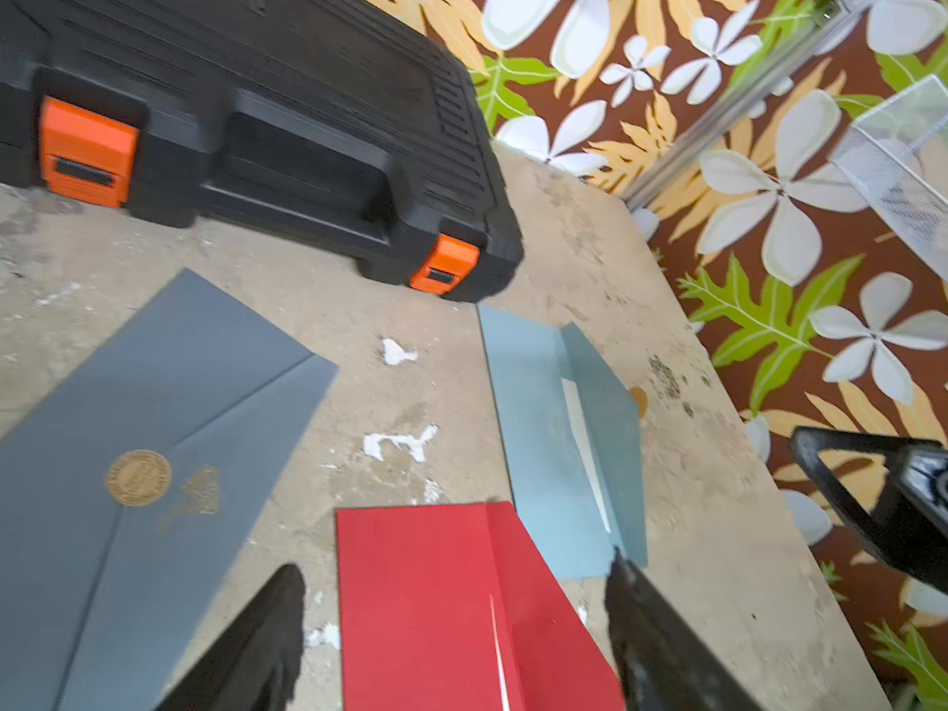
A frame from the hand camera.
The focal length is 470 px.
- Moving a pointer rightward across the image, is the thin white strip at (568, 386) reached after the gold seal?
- Yes
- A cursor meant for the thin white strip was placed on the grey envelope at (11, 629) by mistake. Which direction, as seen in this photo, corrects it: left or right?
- Right
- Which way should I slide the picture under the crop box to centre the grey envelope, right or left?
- Right
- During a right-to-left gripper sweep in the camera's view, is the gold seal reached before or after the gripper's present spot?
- After
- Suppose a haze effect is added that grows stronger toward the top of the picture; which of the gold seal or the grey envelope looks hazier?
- The gold seal
